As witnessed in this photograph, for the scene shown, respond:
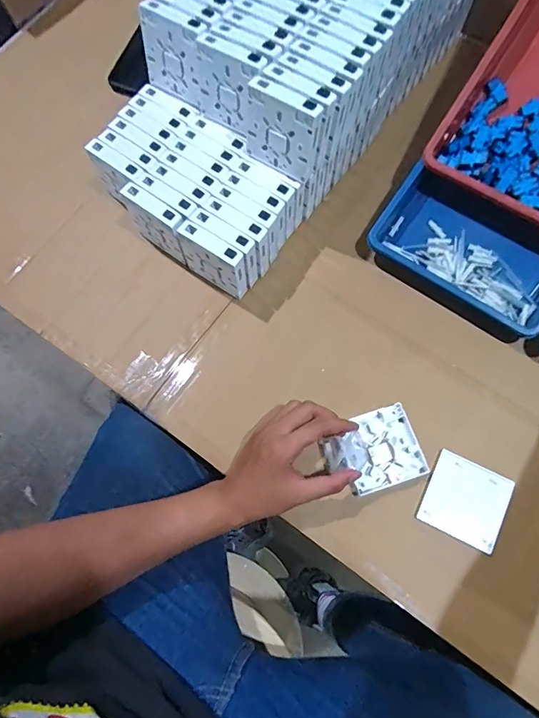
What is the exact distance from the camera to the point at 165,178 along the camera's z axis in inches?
21.26

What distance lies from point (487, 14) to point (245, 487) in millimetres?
729

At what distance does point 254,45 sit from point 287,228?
0.200 m

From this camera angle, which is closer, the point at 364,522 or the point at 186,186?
the point at 364,522

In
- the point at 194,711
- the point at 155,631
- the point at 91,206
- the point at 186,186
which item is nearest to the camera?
the point at 194,711

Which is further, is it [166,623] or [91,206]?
[91,206]

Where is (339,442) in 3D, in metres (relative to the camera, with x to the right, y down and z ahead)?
(0.081, 0.097, 0.497)

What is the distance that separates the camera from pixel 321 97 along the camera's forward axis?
0.459 meters

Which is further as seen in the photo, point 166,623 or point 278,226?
point 278,226

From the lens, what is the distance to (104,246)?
2.051ft

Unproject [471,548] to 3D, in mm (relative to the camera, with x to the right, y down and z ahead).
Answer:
(223, 210, 471)

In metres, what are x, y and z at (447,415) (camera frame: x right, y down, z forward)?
(0.229, 0.073, 0.552)

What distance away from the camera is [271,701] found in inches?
15.65

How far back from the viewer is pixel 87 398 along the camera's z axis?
1311mm

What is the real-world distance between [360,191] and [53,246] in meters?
0.441

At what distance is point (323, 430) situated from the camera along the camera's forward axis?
440mm

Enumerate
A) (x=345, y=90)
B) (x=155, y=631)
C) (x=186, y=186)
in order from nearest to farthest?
1. (x=155, y=631)
2. (x=345, y=90)
3. (x=186, y=186)

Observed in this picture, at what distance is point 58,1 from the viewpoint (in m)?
0.771

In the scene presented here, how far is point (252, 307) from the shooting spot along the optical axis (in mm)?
572

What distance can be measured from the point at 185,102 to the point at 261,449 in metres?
0.457

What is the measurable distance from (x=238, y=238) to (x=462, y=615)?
483 mm

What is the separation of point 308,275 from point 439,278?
0.168 m

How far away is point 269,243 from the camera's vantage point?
0.540 meters
